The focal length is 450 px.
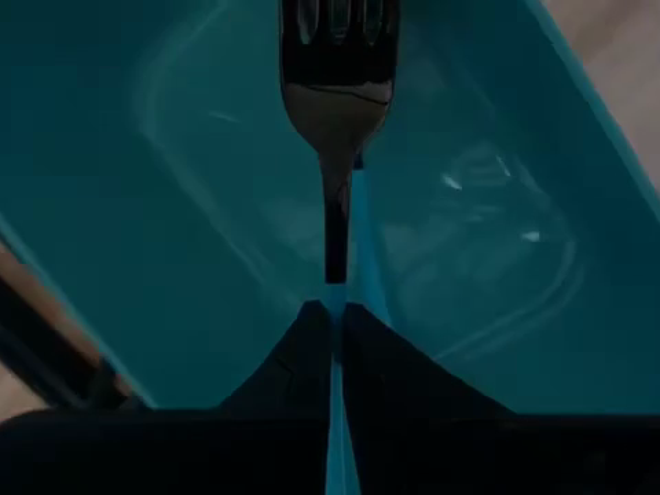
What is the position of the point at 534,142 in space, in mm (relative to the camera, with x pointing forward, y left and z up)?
(166, -74, 38)

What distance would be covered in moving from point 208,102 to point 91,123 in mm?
44

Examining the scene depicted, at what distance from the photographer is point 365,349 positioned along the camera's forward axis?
0.080 meters

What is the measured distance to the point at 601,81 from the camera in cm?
16.2

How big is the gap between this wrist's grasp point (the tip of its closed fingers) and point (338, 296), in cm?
1.1

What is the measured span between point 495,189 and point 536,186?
1.5 cm

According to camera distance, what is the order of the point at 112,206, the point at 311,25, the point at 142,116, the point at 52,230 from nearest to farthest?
1. the point at 311,25
2. the point at 52,230
3. the point at 112,206
4. the point at 142,116

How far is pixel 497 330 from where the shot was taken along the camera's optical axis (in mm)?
190

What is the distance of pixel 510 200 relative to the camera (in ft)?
0.572

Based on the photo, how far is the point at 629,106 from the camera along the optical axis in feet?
0.537

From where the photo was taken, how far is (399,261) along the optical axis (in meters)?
0.185

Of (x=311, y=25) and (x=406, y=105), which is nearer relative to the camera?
(x=311, y=25)

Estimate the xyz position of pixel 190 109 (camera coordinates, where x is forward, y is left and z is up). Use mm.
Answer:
(173, 55, 55)

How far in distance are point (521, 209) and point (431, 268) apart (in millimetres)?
41

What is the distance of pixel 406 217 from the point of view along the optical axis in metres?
0.180

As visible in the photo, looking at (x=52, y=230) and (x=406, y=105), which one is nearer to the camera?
(x=52, y=230)

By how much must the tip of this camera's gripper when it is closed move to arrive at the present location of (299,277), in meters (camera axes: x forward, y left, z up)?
(0.080, 0.016, 0.008)

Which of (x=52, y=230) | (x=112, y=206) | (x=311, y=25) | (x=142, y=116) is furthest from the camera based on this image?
(x=142, y=116)

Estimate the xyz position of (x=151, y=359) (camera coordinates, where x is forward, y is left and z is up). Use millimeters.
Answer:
(135, 56, -35)

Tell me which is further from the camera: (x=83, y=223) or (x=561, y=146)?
(x=561, y=146)

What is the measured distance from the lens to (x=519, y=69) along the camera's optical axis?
0.156 meters

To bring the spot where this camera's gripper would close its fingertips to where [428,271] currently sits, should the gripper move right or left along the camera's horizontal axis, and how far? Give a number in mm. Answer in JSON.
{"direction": "right", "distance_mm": 37}

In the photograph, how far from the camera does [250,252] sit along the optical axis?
7.41 inches

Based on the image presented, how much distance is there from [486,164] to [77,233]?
145 millimetres

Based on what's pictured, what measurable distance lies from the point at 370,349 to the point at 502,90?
0.123 m

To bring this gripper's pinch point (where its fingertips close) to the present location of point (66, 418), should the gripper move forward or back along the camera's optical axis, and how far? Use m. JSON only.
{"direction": "back", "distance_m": 0.077}

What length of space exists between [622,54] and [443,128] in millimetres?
63
